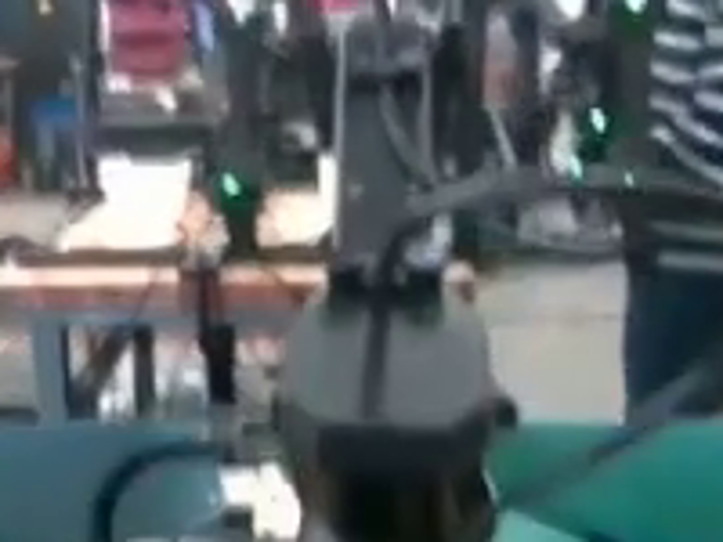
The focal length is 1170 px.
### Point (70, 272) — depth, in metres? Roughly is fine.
1.88 metres

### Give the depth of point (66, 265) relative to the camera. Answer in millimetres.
1928 millimetres

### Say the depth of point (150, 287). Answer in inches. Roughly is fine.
72 inches

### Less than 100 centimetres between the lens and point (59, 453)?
Yes

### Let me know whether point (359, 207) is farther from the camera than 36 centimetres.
Yes

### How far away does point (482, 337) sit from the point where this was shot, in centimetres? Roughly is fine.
36 centimetres

